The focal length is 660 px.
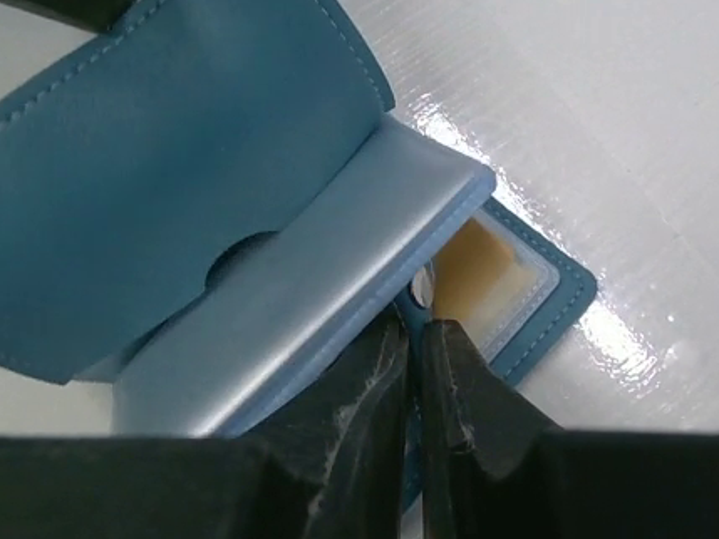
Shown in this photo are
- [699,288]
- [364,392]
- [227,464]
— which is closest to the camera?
[227,464]

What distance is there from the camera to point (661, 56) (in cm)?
16.6

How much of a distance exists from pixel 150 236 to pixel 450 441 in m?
0.091

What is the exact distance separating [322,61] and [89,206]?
0.187 feet

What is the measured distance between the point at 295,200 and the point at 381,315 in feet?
0.124

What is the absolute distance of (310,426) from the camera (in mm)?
84

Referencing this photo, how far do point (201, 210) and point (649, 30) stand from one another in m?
0.125

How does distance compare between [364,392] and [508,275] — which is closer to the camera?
[364,392]

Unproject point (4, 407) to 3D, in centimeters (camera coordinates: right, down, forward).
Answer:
(-9.8, 3.8, 19.1)

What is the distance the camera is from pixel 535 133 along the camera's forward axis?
17.0 cm

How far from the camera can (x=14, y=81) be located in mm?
213

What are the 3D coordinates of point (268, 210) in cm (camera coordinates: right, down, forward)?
(-2.1, -1.4, 15.6)

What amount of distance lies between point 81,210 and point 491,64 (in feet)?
0.359

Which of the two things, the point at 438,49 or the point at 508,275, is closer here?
the point at 508,275

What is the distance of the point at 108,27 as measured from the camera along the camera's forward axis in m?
0.124

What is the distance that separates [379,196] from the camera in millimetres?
144

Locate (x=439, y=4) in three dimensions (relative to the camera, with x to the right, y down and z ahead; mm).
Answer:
(23, -75, 183)

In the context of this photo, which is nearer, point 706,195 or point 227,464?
point 227,464

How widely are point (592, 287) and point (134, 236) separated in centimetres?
10.7

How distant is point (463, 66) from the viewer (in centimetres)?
17.8

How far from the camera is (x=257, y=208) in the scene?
0.155 metres

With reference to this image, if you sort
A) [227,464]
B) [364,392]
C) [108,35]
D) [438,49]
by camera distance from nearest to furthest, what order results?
1. [227,464]
2. [364,392]
3. [108,35]
4. [438,49]

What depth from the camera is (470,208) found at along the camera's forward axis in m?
0.132
